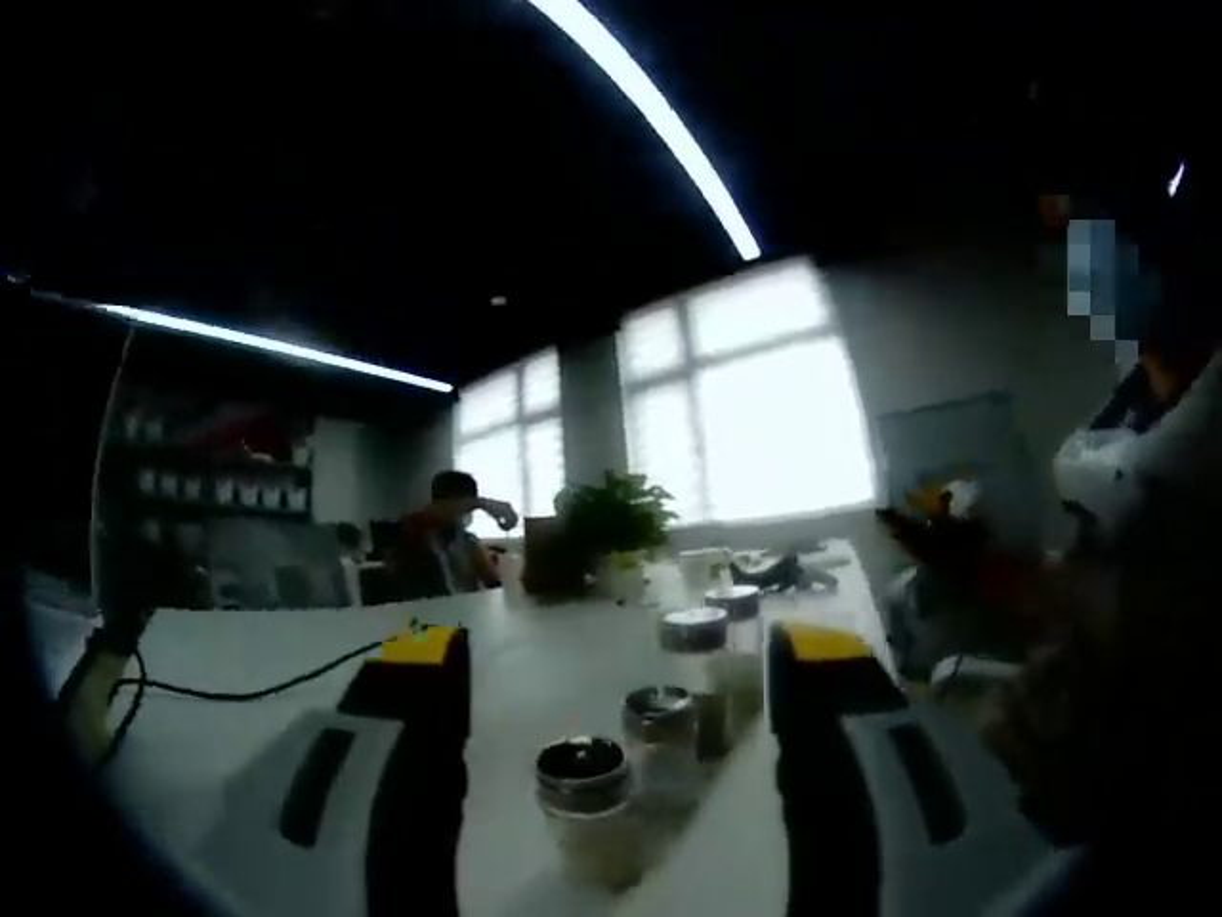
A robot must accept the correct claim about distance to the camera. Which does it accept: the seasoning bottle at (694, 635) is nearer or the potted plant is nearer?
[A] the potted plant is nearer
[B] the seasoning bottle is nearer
[B] the seasoning bottle is nearer
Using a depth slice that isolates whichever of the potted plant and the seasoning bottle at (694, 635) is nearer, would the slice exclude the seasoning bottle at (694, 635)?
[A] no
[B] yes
[A] no
